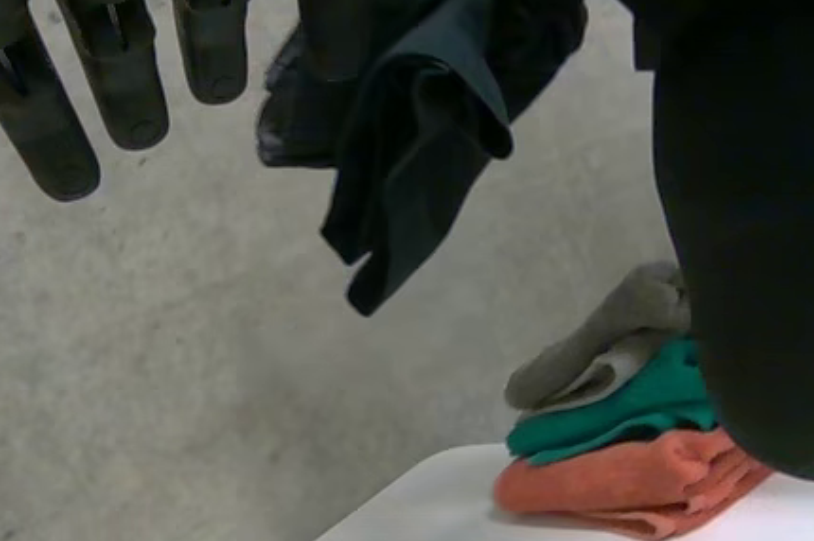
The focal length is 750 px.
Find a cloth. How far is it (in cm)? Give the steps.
Position in the image: (642, 490)
Endpoints: (624, 444), (642, 539)
Apparent span = √((642 − 624)² + (539 − 444)²) = 97 px
True span ≈ 7.3 cm
Distance from the camera = focal length × true span ÷ apparent span = 750 × 7.3 ÷ 97 = 56.4 cm
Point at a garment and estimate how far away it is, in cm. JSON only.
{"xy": [663, 398], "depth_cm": 54.3}
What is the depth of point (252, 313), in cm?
82.0
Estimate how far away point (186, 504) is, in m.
0.73
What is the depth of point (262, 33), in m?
0.88
